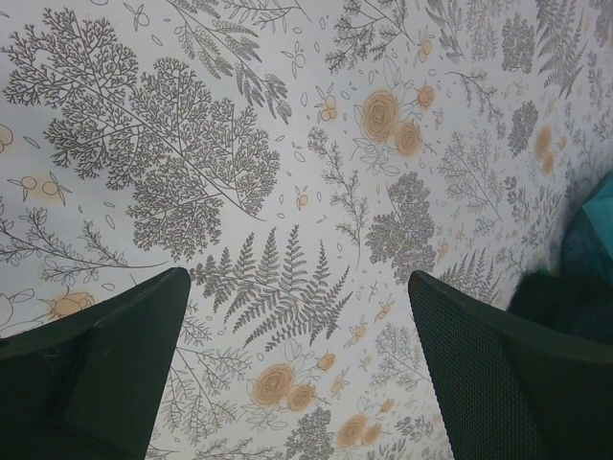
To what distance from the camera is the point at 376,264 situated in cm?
34.5

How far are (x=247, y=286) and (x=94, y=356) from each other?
0.186m

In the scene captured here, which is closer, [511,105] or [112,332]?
[112,332]

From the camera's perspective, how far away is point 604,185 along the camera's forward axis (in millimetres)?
536

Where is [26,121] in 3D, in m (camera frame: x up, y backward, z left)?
(0.052, -0.173, 0.127)

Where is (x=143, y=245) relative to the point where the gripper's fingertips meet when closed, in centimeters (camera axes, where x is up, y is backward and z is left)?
(1.1, -7.1, 9.0)

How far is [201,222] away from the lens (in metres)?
0.237

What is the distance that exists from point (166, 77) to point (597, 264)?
2.083 feet

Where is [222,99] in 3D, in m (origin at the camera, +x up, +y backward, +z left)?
(0.079, -0.221, 0.045)

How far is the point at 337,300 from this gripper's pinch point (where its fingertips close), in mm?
188

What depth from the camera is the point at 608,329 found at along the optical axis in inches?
18.34

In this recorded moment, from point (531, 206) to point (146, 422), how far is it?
1.719 ft

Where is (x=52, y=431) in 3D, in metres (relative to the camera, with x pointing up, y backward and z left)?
(-0.039, -0.072, 0.048)

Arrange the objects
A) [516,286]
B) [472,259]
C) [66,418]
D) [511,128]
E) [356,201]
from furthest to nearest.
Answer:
1. [516,286]
2. [472,259]
3. [511,128]
4. [356,201]
5. [66,418]

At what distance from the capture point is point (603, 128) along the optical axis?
0.554 meters

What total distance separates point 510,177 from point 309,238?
0.957ft

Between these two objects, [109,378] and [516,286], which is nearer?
[109,378]

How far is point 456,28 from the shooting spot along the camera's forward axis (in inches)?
12.40

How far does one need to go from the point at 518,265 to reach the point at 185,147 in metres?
0.491

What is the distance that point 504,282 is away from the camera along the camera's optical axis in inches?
20.12

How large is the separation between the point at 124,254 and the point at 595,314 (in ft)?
1.847

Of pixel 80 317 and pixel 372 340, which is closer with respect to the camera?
pixel 80 317

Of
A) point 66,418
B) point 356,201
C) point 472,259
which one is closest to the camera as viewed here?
point 66,418

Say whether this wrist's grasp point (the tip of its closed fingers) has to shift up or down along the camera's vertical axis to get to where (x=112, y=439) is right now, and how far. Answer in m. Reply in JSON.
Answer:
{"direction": "down", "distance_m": 0.034}

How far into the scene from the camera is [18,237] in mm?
184

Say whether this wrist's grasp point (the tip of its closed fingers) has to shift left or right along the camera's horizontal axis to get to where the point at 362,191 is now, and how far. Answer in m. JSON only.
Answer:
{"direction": "right", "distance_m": 0.053}

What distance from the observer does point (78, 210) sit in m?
0.195
